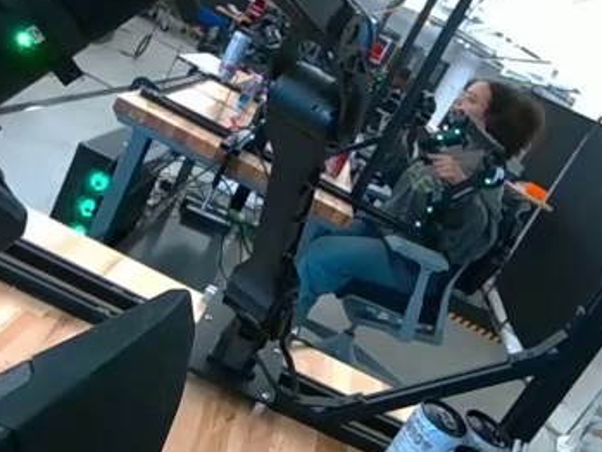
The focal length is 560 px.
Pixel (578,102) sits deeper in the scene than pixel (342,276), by 271 centimeters.
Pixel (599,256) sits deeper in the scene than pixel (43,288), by 254 centimeters.
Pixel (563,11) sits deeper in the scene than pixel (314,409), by 399 centimeters.
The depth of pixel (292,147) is 52 centimeters.
